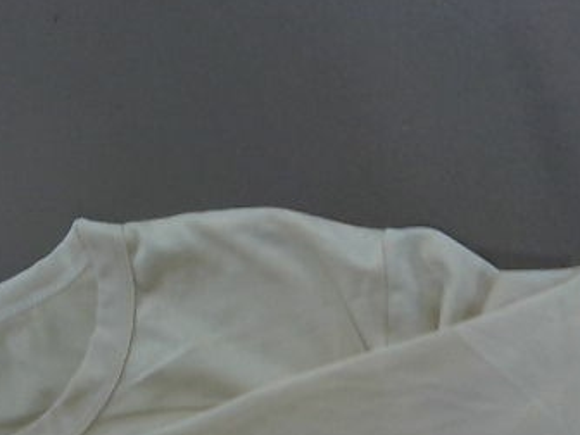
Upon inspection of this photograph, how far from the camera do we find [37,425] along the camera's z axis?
344mm

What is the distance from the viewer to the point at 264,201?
32.9 cm

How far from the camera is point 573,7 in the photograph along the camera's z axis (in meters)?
0.30

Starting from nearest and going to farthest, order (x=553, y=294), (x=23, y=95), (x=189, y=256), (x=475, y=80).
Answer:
(x=553, y=294), (x=475, y=80), (x=189, y=256), (x=23, y=95)

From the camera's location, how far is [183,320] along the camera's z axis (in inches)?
13.08

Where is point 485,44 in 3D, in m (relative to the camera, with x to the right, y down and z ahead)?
(0.076, -0.068, 0.310)

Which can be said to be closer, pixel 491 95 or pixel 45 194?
pixel 491 95

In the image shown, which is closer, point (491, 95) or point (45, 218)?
point (491, 95)

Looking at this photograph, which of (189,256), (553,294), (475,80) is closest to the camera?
(553,294)

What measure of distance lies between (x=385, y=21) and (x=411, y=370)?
0.448ft

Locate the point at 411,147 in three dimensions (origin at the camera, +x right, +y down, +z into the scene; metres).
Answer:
(0.048, -0.028, 0.315)

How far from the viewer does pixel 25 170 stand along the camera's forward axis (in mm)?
354

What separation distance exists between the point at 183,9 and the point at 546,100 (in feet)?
0.51

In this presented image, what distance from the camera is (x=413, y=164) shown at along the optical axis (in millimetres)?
315

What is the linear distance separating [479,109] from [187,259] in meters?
0.13

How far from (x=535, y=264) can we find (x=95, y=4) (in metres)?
0.22

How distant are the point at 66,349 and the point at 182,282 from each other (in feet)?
0.20

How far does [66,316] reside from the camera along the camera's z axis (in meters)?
0.34

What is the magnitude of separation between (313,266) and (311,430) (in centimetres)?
6.3

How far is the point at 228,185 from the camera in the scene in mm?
332

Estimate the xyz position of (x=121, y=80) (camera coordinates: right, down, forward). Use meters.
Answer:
(-0.074, -0.060, 0.345)

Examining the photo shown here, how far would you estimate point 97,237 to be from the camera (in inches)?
13.44

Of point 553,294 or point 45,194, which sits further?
point 45,194
